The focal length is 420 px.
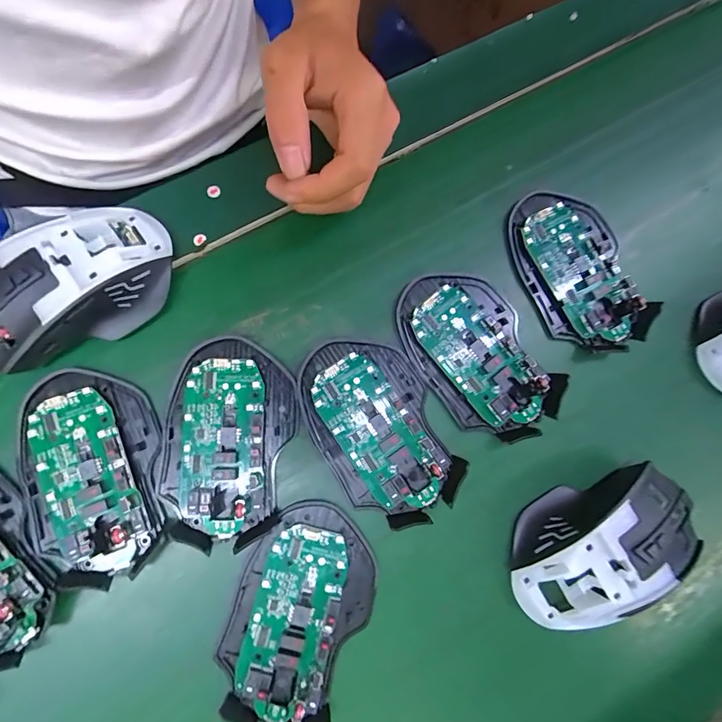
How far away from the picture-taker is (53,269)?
215mm

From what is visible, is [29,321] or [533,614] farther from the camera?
[533,614]

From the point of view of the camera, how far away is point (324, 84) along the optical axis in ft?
0.712

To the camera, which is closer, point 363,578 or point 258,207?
point 363,578

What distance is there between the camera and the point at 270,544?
0.235m

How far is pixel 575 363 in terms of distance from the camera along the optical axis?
0.918ft

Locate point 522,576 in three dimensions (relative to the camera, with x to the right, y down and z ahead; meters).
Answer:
(0.094, 0.125, 0.242)

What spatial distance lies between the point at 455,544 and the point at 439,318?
0.201 metres

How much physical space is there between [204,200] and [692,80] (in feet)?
1.290

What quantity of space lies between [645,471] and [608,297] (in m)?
0.114

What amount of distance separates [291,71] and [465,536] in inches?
13.40

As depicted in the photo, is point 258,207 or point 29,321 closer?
point 29,321

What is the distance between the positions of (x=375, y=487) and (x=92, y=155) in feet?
1.065

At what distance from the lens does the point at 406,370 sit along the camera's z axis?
263 mm

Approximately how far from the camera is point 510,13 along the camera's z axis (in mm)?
495

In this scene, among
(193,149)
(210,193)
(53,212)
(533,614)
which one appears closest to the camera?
(533,614)

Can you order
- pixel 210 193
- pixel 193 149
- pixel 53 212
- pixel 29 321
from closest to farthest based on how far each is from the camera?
pixel 29 321 < pixel 210 193 < pixel 193 149 < pixel 53 212

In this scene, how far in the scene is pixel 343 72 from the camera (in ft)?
0.698

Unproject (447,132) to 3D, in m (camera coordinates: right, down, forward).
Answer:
(0.062, -0.165, 0.301)

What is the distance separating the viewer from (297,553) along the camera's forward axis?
236 mm

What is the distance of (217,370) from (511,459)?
0.221 m

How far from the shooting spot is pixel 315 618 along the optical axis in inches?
9.10

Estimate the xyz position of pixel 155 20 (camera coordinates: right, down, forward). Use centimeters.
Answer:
(-12.7, -21.0, 25.8)
